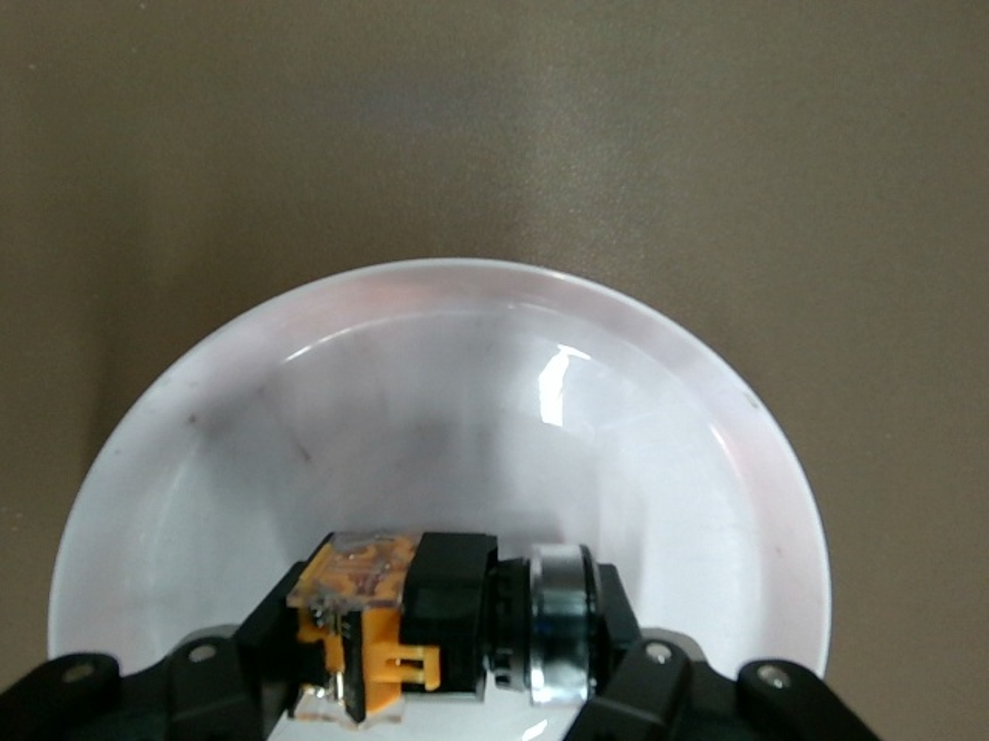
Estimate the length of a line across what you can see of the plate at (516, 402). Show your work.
Physical size ≈ 15.8 cm
Edge pixels: (94, 463), (799, 469)
Size in the image = √((799 − 94)² + (469 − 463)²) = 705 px
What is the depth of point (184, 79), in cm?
13.5
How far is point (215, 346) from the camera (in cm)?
12.8
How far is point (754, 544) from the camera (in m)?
0.156
